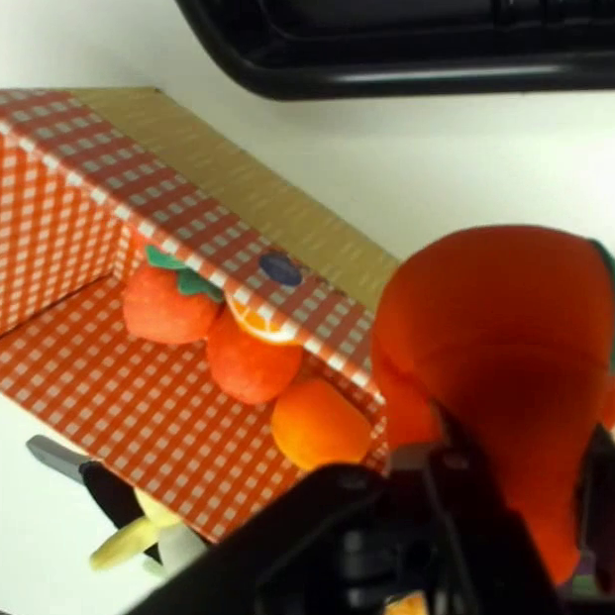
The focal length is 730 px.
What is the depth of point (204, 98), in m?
0.349
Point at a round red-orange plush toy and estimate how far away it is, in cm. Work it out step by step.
Location: (170, 318)
Opposite edges: (123, 295), (213, 320)
Span in the image = sqrt((213 - 123)^2 + (320 - 295)^2) = 93 px
Real span: about 4.8 cm
Depth = focal length * real span / span in the image = 730 * 4.8 / 93 = 37.7 cm
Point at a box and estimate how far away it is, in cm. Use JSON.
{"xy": [100, 174], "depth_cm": 27.3}
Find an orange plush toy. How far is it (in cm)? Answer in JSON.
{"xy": [505, 333], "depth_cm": 13.9}
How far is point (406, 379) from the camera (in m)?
0.150
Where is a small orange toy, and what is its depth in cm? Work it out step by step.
Location: (320, 429)
Opposite edges: (288, 459), (347, 401)
Span in the image = sqrt((347 - 288)^2 + (459 - 401)^2) = 83 px
Real span: about 4.6 cm
Depth = focal length * real span / span in the image = 730 * 4.6 / 83 = 40.5 cm
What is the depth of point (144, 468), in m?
0.397
